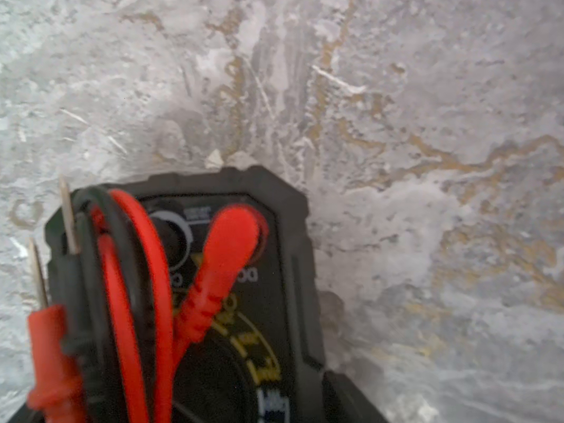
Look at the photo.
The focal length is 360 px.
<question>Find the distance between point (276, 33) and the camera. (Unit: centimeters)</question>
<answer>Roughly 12.0 cm.</answer>
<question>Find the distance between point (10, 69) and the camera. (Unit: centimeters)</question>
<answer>Roughly 11.9 cm.</answer>
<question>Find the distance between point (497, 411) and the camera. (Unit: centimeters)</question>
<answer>Roughly 12.0 cm.</answer>
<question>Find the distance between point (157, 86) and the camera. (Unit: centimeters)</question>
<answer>Roughly 12.0 cm.</answer>
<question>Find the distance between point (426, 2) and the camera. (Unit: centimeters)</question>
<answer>Roughly 12.1 cm.</answer>
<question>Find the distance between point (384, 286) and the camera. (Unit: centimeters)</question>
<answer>Roughly 12.0 cm.</answer>
